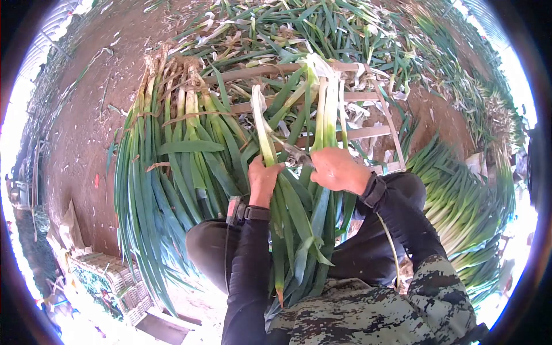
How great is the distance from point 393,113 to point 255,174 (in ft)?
3.537

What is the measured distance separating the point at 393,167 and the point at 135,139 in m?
0.985

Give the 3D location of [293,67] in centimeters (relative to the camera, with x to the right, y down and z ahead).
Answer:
(9.6, -46.0, 70.7)

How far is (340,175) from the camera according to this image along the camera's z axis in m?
0.316

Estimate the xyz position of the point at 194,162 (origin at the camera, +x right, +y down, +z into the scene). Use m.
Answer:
(-0.249, -0.017, 0.525)

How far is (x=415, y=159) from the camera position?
2.901ft

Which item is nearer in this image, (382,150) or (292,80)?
(292,80)

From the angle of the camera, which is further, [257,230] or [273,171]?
[273,171]

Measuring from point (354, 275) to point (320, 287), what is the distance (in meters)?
0.112

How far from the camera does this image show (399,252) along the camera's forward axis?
1.173 feet

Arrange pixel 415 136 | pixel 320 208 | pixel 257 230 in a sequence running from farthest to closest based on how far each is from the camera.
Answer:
pixel 415 136 > pixel 320 208 > pixel 257 230

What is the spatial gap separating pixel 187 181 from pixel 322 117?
1.690 ft

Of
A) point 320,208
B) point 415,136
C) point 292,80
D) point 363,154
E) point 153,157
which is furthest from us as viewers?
point 415,136

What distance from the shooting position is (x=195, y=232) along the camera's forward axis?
35.1cm

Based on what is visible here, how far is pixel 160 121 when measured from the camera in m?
0.535

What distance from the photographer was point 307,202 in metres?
0.497

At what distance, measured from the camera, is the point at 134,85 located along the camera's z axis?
990 mm

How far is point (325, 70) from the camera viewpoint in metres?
0.616

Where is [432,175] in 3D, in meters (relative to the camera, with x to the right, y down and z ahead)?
(1.023, 0.044, 0.779)

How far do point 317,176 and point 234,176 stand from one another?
0.324m

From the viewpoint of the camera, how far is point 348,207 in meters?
0.601

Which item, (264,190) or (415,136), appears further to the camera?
(415,136)

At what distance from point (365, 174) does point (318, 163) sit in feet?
0.331
